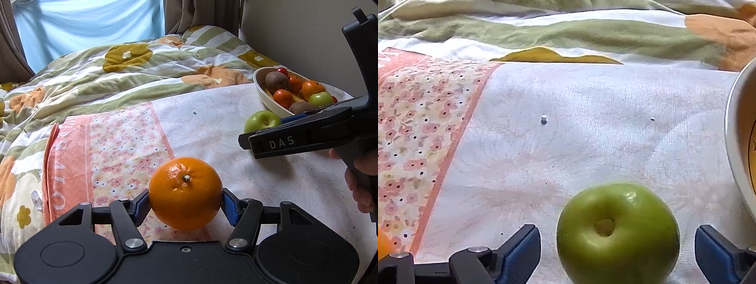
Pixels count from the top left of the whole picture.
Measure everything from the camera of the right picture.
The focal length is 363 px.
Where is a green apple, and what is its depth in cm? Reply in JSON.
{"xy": [618, 242], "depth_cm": 13.4}
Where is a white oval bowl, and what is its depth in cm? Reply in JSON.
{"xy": [738, 143], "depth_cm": 17.5}
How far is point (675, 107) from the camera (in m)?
0.237
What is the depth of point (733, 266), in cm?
9.7
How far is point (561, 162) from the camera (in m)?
0.214
